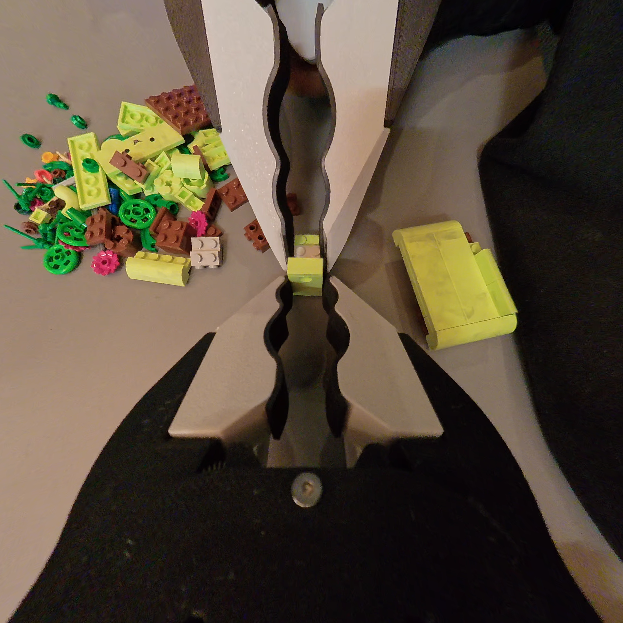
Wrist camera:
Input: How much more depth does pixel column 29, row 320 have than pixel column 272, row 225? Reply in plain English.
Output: Relative to pixel column 272, row 225, pixel column 29, row 320 is further back by 28 mm.
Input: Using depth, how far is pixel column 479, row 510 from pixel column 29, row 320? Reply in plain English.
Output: The Euclidean distance from pixel column 479, row 510 to pixel column 29, row 320 measures 217 mm.
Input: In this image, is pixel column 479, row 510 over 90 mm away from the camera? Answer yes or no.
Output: No.
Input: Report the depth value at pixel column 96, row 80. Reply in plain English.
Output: From the look of it, pixel column 96, row 80 is 181 mm from the camera.
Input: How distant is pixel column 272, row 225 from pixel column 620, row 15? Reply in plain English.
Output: The segment joining pixel column 620, row 15 and pixel column 272, row 225 has a length of 162 mm.
